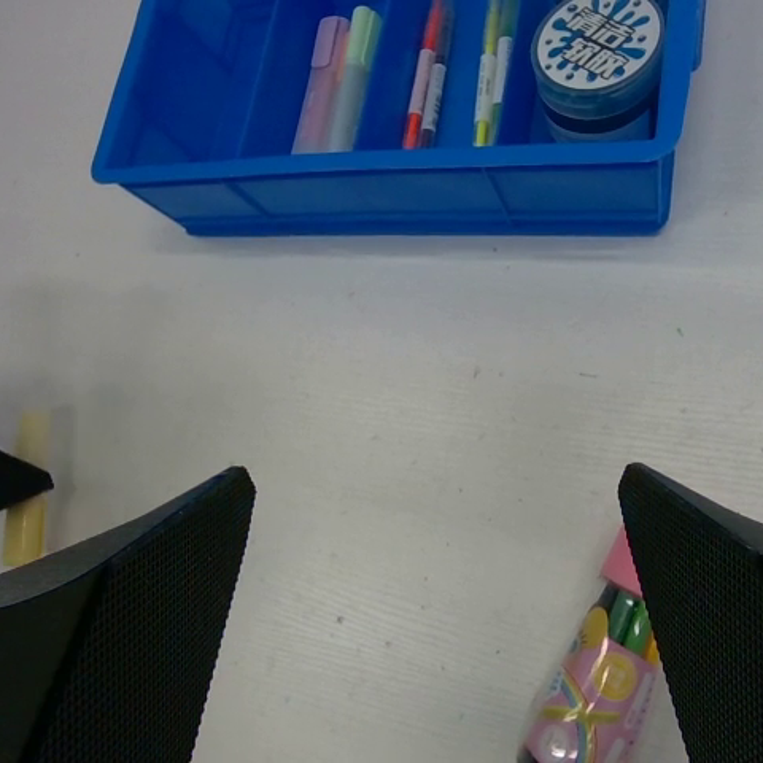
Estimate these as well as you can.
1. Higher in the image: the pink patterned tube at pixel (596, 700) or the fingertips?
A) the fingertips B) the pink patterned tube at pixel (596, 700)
A
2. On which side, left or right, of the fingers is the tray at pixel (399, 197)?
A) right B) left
B
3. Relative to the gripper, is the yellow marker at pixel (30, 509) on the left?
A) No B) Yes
B
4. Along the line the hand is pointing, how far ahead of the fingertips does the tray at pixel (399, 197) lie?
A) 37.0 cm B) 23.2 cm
B
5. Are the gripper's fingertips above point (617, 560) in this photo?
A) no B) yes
B
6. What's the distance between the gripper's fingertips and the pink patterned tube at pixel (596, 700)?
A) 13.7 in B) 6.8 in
B
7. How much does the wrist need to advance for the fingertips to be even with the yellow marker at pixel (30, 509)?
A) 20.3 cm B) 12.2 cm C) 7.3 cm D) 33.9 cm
B
